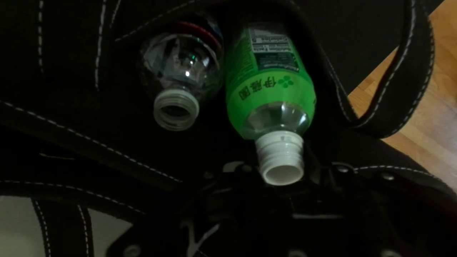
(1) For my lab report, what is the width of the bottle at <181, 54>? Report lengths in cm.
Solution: 5.6 cm
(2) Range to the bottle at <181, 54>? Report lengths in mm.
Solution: 169 mm
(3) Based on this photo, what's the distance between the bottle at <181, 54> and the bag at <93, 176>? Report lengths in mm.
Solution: 95 mm
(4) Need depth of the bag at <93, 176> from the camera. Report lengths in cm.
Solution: 16.6 cm
